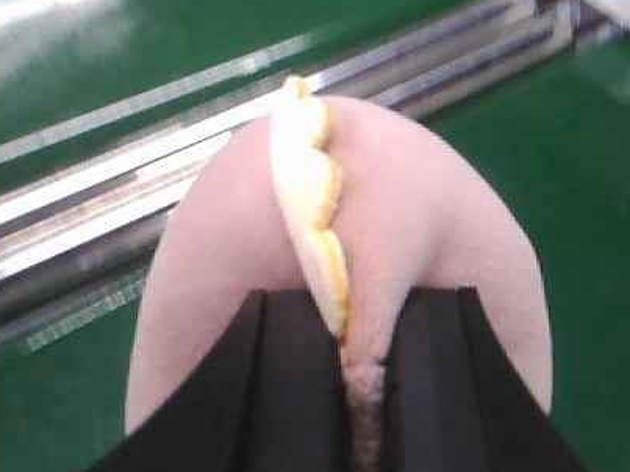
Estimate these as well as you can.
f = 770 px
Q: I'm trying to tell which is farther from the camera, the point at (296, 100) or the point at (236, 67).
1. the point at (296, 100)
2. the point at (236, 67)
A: 2
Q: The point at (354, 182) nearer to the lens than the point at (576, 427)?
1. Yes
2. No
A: 1
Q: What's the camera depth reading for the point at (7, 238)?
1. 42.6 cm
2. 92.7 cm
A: 1
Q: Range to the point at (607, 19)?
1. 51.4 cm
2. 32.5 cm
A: 1
